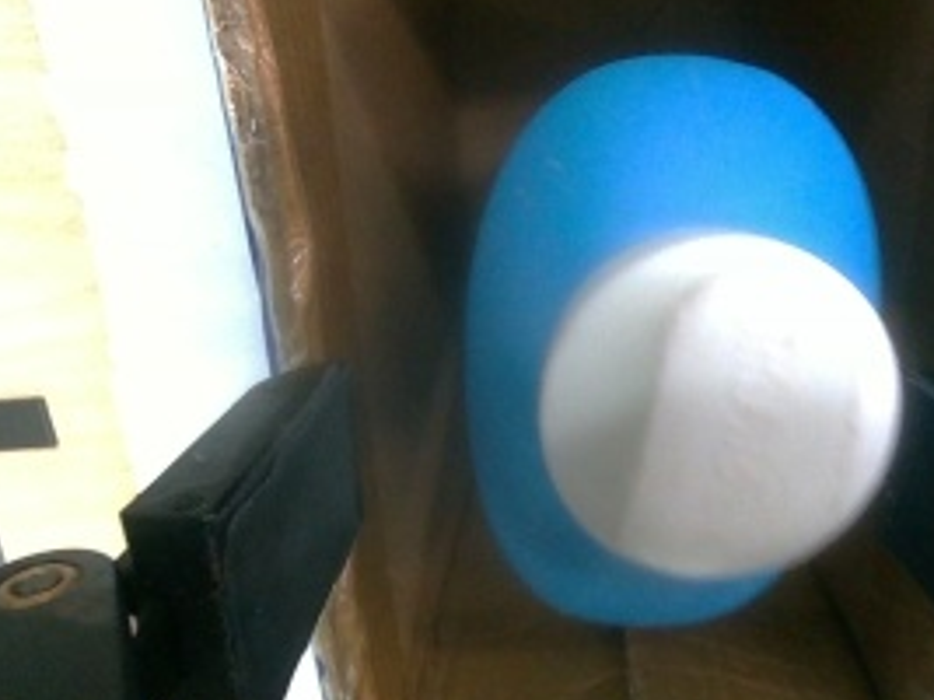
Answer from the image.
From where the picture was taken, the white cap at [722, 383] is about 6.4 cm away.
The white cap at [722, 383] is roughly 3.1 cm across.
